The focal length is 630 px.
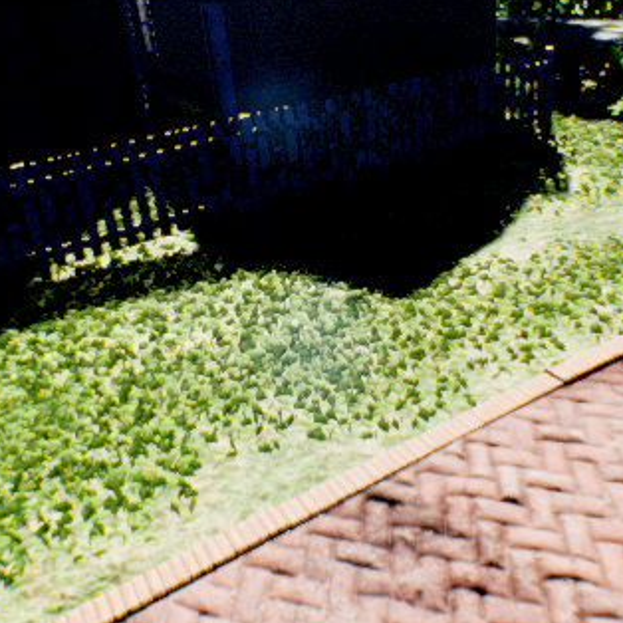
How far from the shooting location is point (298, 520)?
4119 mm

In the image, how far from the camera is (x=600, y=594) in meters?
3.65

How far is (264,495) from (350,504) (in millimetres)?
561

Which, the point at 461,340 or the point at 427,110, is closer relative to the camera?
the point at 461,340

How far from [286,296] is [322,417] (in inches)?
79.6

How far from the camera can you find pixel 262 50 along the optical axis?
35.0 ft

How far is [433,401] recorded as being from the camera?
5189mm

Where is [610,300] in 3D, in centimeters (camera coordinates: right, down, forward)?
(299, -16, 652)

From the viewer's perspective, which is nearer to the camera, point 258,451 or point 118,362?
point 258,451

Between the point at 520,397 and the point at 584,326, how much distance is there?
61.9 inches

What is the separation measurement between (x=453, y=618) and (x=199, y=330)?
3380 mm

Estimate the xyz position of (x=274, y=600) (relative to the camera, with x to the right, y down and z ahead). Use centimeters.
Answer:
(-21, 151, 372)

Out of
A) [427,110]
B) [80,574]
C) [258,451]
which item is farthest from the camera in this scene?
[427,110]

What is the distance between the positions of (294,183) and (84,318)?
329 centimetres

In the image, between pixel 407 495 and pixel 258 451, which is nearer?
pixel 407 495

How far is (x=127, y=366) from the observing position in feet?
18.6

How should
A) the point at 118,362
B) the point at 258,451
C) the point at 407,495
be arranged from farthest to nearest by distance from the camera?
the point at 118,362, the point at 258,451, the point at 407,495

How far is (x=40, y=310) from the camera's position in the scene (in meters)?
6.57

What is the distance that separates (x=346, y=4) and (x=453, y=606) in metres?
9.96

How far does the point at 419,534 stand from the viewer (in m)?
4.04

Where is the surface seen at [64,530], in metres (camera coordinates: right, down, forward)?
(-1.53, 1.31, 4.12)

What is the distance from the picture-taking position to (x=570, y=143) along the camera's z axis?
10.2m

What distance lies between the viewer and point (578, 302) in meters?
6.45
